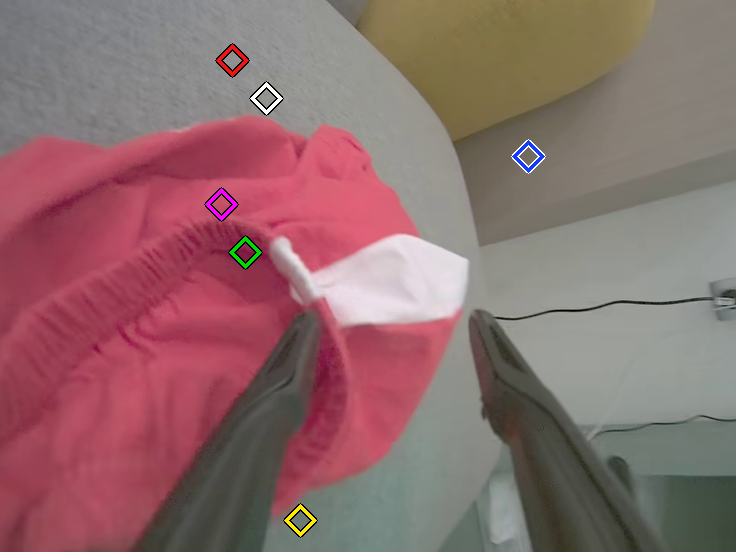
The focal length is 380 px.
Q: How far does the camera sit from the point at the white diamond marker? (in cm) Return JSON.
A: {"estimate_cm": 25.1}
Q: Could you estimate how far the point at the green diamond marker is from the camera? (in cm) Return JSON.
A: {"estimate_cm": 15.0}
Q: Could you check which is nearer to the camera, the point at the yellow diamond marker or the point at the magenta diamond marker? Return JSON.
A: {"estimate": "point at the magenta diamond marker"}
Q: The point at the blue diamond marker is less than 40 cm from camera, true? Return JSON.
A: {"estimate": false}
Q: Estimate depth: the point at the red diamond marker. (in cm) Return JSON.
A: {"estimate_cm": 23.4}
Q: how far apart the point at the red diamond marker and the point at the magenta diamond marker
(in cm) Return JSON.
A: {"estimate_cm": 12.7}
